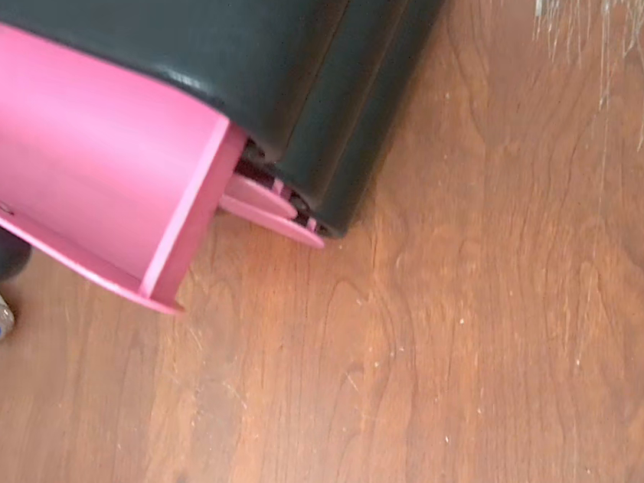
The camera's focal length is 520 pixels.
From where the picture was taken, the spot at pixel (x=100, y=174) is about 21.8 cm away.
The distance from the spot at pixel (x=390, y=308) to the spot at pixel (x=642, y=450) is 14.7 cm.
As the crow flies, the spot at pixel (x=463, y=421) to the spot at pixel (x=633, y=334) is 9.9 cm.
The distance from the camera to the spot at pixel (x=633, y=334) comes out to 27.2 cm.
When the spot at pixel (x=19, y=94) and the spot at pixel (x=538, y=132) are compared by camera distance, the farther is the spot at pixel (x=538, y=132).
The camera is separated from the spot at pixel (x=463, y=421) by 28.5 cm.
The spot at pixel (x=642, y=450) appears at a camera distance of 25.8 cm.
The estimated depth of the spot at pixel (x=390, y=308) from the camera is 31.1 cm.
